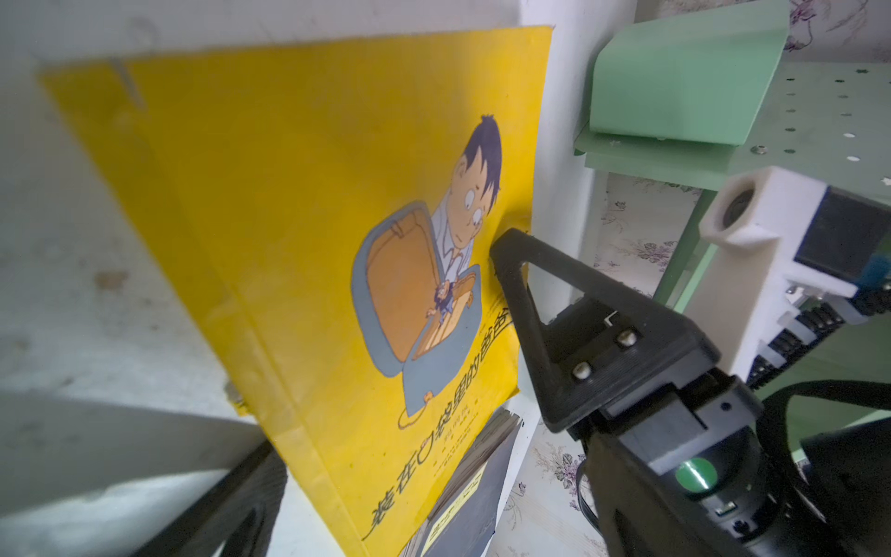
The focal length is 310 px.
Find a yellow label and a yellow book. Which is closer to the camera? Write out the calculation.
Yellow label: at (478, 476), depth ≈ 28.0 cm
Yellow book: at (320, 177), depth ≈ 7.3 cm
Depths: 7.3 < 28.0
Answer: yellow book
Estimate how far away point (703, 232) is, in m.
0.16
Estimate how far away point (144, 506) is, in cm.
6.9
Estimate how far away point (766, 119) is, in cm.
23.9
